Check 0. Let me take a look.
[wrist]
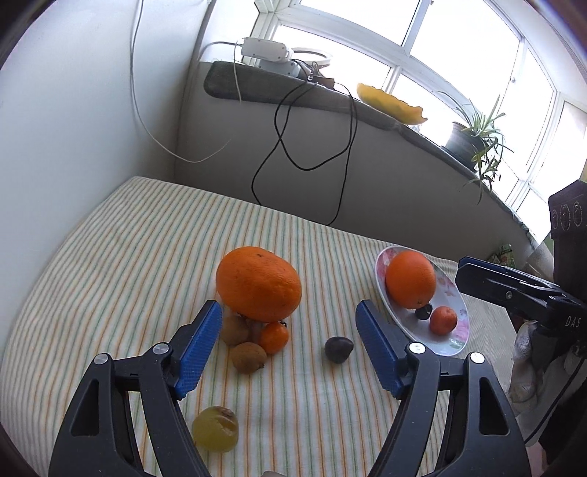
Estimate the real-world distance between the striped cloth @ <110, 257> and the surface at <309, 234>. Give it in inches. approx. 10.0 in
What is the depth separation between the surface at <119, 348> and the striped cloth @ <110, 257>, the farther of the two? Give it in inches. approx. 2.1 in
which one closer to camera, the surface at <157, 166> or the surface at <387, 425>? the surface at <387, 425>
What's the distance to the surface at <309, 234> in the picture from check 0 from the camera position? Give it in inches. approx. 12.4 in
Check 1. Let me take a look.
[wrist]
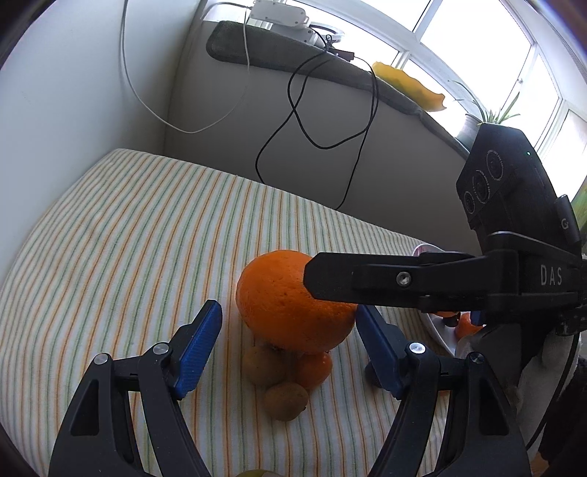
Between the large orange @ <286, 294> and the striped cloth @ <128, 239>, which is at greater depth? the striped cloth
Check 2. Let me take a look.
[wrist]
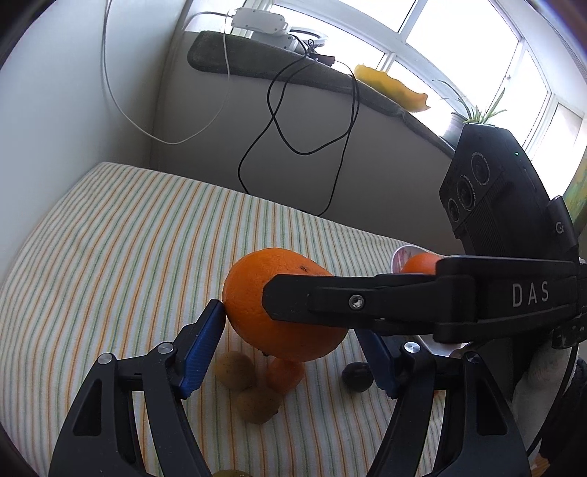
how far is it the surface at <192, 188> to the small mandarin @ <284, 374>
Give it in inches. approx. 8.4 in
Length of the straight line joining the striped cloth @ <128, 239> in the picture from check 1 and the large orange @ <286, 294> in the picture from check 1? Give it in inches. approx. 5.4 in
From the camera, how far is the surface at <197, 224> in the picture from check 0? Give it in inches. approx. 10.3 in
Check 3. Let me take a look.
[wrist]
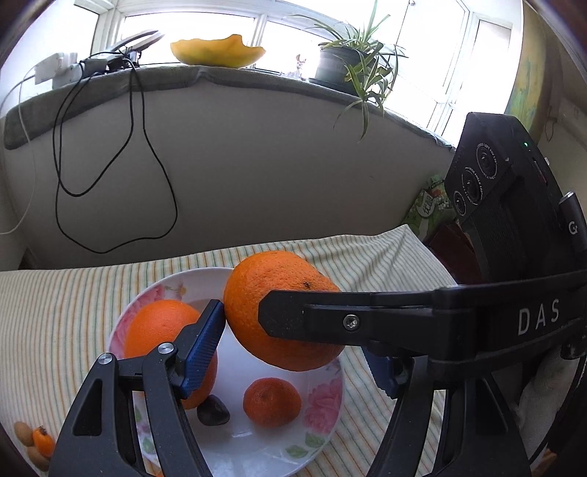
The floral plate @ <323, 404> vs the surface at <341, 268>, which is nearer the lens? the floral plate @ <323, 404>
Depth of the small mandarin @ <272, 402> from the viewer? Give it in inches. approx. 4.6 in
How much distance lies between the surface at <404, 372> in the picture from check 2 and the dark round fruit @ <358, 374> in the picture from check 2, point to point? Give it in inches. approx. 3.8 in
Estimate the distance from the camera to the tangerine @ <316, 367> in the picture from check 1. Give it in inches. approx. 5.0 in
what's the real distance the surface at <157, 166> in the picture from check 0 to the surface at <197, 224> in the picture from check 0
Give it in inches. approx. 10.0 in
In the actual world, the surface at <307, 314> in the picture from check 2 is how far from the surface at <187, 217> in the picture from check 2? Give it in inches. approx. 6.8 in
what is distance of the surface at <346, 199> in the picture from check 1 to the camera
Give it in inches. approx. 20.6 in
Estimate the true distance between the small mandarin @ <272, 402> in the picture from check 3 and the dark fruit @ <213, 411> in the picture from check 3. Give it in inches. approx. 1.6 in
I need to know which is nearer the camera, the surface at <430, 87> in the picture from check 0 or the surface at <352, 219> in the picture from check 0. the surface at <352, 219> in the picture from check 0
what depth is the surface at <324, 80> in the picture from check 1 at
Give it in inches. approx. 12.7 in
